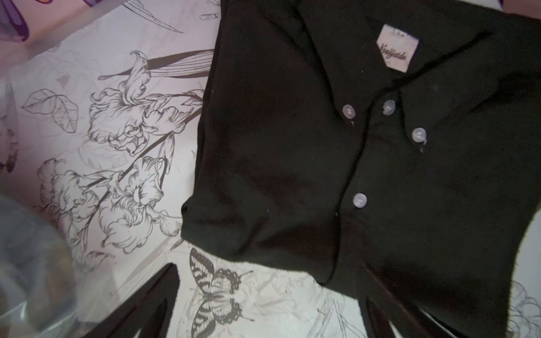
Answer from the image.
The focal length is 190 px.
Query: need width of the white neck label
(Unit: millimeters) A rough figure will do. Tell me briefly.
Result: Roughly 33 mm.
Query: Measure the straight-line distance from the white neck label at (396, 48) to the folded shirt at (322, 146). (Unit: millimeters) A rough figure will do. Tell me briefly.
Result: Around 101 mm, point to point.
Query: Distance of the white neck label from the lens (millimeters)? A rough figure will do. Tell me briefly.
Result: 163 mm or so.
